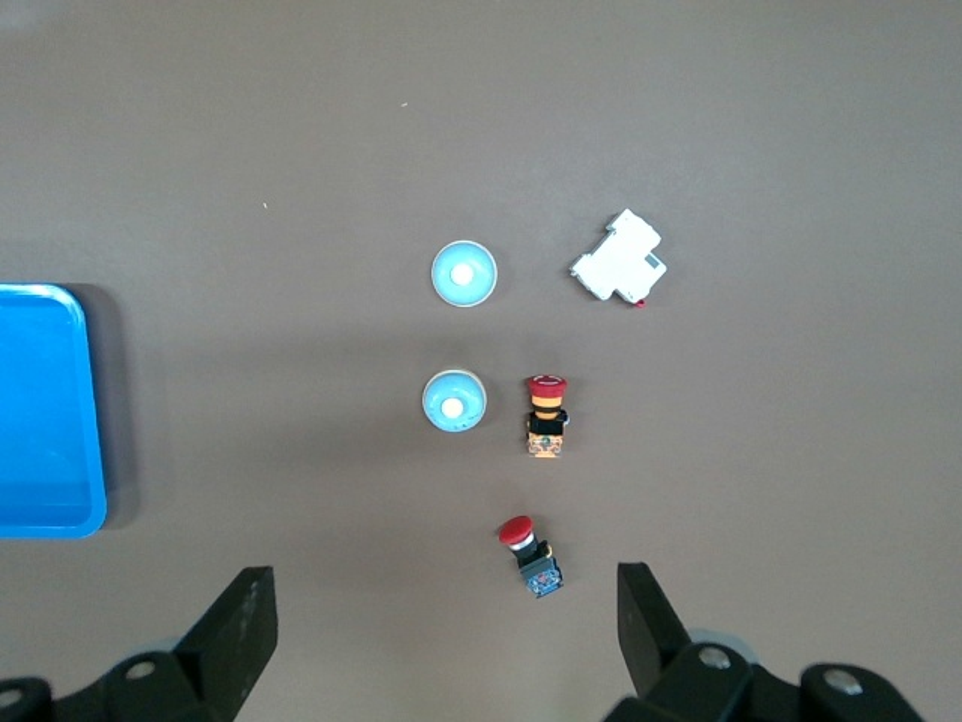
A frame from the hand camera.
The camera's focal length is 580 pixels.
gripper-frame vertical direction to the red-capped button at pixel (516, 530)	down
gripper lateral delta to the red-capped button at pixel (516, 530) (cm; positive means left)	-4.7
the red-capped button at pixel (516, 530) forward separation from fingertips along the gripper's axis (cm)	41.1
